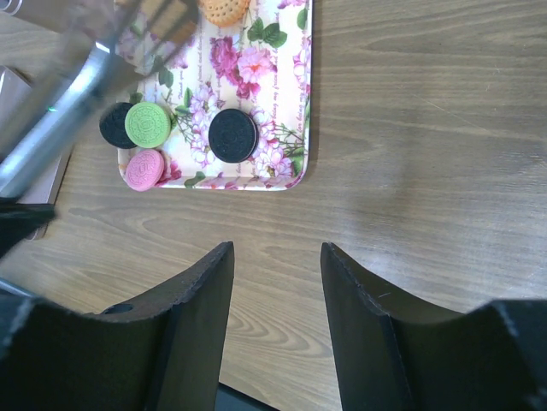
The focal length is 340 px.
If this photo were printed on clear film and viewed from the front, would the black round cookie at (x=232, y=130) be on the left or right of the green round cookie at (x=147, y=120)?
right
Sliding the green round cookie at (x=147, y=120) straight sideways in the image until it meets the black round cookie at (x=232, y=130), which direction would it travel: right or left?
right
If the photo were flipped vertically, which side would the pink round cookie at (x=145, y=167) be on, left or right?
left
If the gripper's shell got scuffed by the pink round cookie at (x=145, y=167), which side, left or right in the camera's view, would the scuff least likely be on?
right
